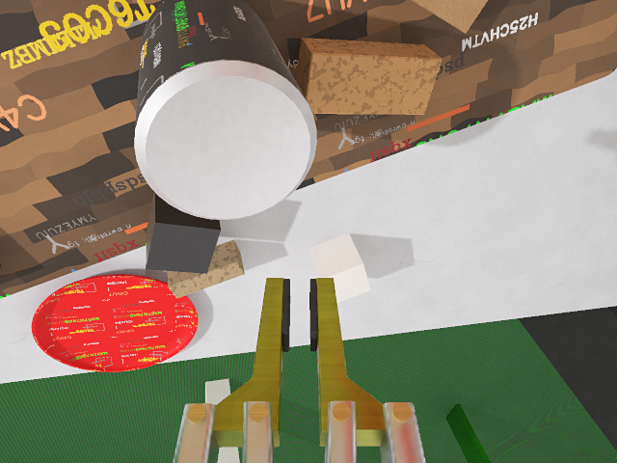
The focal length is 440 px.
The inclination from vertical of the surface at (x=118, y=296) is 90°.
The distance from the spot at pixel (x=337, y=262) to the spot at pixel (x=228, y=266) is 9.1 cm.
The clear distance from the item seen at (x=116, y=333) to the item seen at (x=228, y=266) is 0.6 cm.
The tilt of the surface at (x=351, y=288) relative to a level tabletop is 0°.
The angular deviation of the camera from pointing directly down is 44°.
